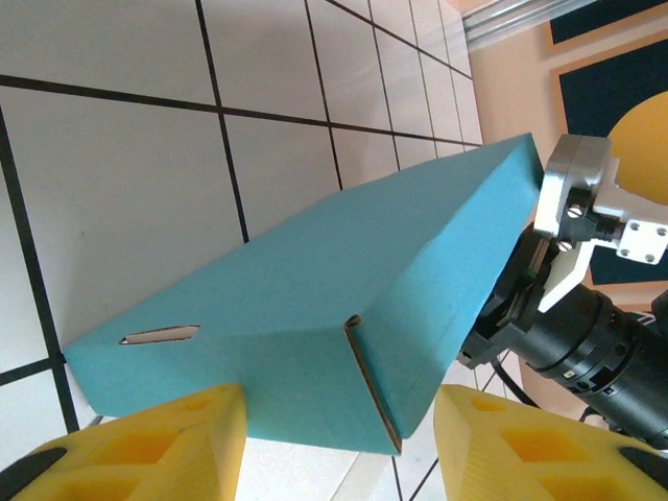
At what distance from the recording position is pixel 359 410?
0.082m

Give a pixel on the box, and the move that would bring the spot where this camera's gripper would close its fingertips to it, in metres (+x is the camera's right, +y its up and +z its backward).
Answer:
[344,303], offset (0.001, 0.023, 0.004)

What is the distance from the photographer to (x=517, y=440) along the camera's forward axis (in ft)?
0.231

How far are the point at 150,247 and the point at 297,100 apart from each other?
0.147 metres

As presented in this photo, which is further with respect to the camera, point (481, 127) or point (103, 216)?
point (481, 127)

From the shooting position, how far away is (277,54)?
26.1 cm

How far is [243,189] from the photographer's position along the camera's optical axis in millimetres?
227

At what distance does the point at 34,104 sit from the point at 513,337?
23.1 centimetres

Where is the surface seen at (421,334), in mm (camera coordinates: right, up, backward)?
(21, -19, -97)

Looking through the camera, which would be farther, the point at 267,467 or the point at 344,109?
the point at 344,109

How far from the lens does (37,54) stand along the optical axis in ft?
0.499

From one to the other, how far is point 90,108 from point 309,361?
14.7 cm

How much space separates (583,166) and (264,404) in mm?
171

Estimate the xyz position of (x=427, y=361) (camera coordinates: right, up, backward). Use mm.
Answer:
(22, -26, -97)

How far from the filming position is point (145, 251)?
0.178m

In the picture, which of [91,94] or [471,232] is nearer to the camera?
[471,232]

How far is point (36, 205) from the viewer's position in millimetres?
146

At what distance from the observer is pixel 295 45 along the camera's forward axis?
27.7 centimetres
